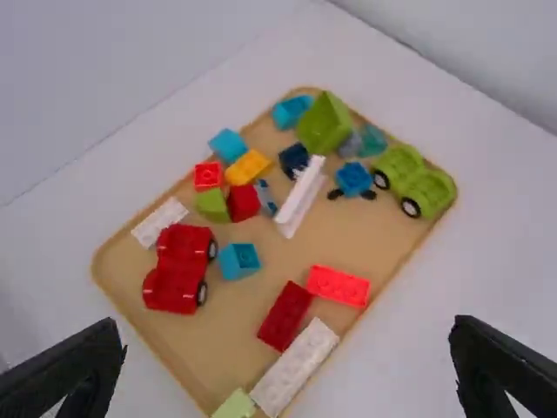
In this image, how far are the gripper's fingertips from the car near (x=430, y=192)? ~350mm
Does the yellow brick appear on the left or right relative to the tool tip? left
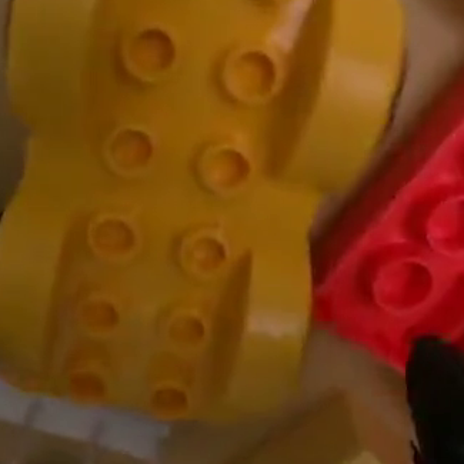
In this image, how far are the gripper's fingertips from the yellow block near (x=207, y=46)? ~54mm
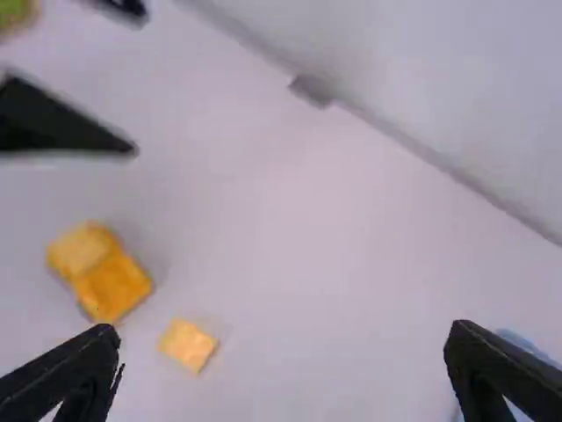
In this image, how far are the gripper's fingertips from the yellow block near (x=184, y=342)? ~246mm
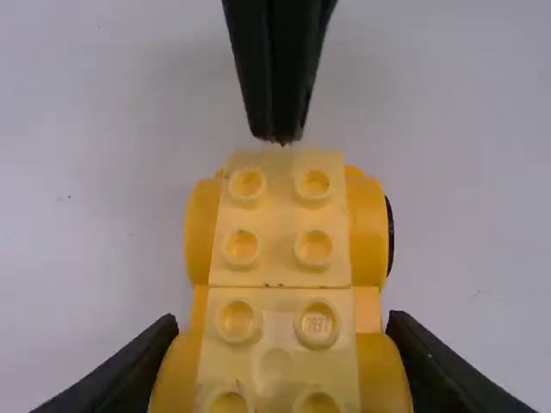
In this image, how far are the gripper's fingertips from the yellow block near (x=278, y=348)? ~31mm
